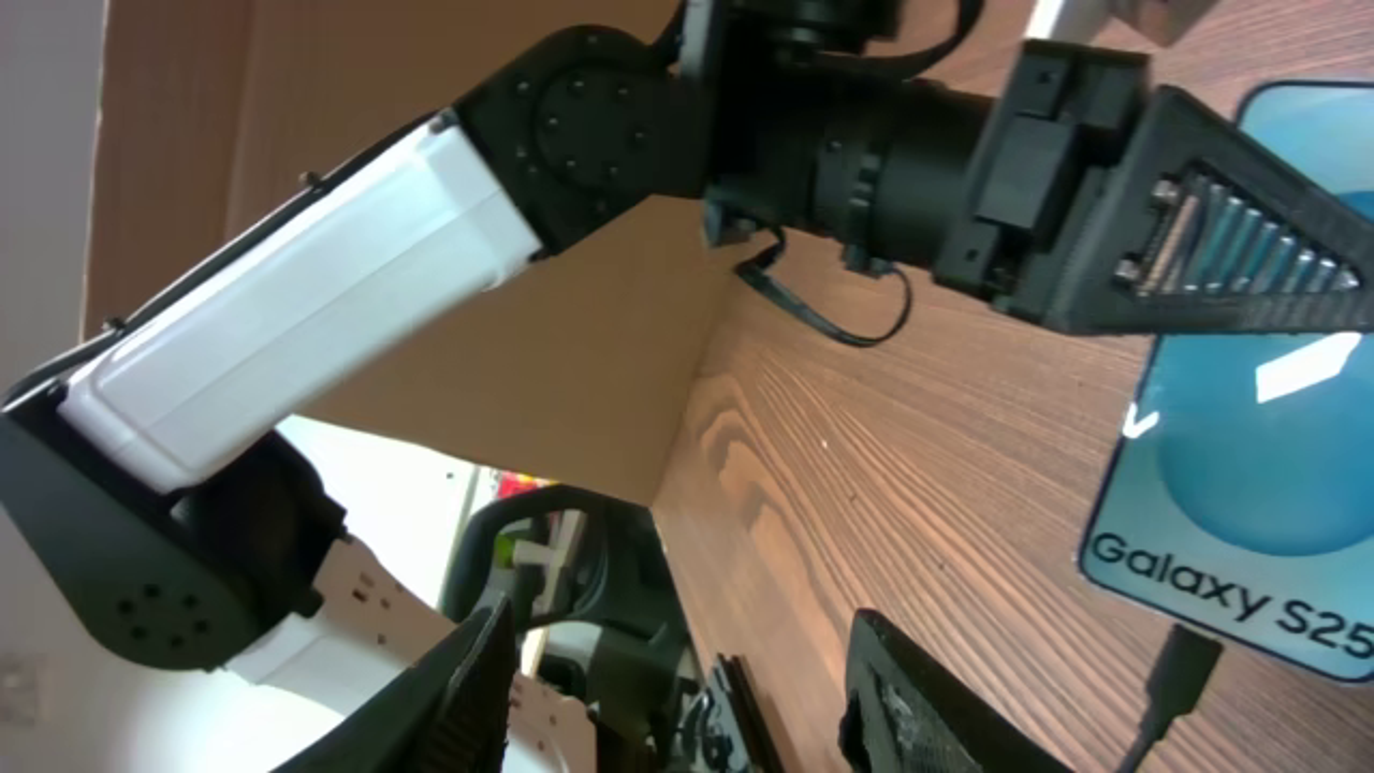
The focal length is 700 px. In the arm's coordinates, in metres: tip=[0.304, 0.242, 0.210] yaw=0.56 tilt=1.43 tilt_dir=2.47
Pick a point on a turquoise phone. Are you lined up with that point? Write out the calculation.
Turquoise phone: at (1256, 454)
Where the gripper would land if lowered straight down: right of the image
Offset right in the image ≈ 0.013 m, after correcting for the viewing angle (in raw pixels, the point is left of the landing spot)
Offset up in the image ≈ 0.075 m
Image right, in the arm's axes = (cos(yaw), sin(yaw)) = (cos(0.56), sin(0.56)) = (0.847, 0.531)
Image up, in the arm's axes = (-sin(yaw), cos(yaw)) = (-0.531, 0.847)
Move = offset right × image right + offset up × image up = 0.013 × (0.847, 0.531) + 0.075 × (-0.531, 0.847) = (-0.029, 0.070) m
Target = tip + move = (0.304, 0.242) + (-0.029, 0.070) = (0.275, 0.312) m
Distance to move = √((-0.029)² + 0.070²) = 0.076 m
Lined up (within 0.02 m)? 0.076 ≥ 0.02, so no
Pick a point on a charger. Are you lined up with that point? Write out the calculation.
Charger: at (1177, 681)
Where the gripper would land if lowered straight down: right of the image
Offset right in the image ≈ -0.057 m
Offset up in the image ≈ 0.045 m
Image right, in the arm's axes = (cos(yaw), sin(yaw)) = (cos(0.56), sin(0.56)) = (0.847, 0.531)
Image up, in the arm's axes = (-sin(yaw), cos(yaw)) = (-0.531, 0.847)
Move = offset right × image right + offset up × image up = -0.057 × (0.847, 0.531) + 0.045 × (-0.531, 0.847) = (-0.072, 0.008) m
Target = tip + move = (0.304, 0.242) + (-0.072, 0.008) = (0.232, 0.250) m
Distance to move = √((-0.072)² + 0.008²) = 0.072 m
Lined up (within 0.02 m)? 0.072 ≥ 0.02, so no
